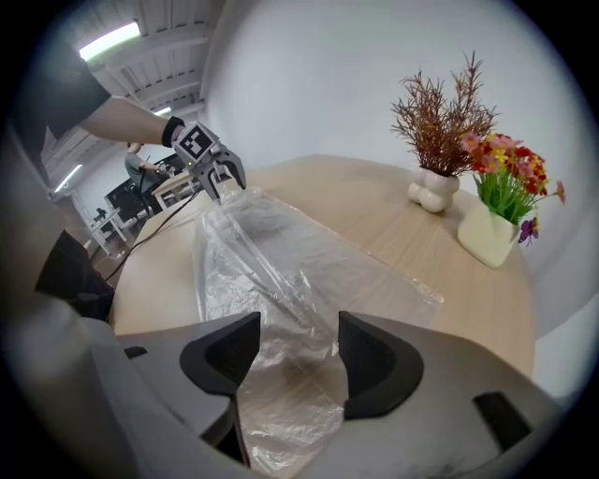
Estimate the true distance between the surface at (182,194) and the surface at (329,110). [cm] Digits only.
413.2
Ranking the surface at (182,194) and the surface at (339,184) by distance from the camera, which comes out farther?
surface at (182,194)
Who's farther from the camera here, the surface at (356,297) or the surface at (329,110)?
surface at (329,110)
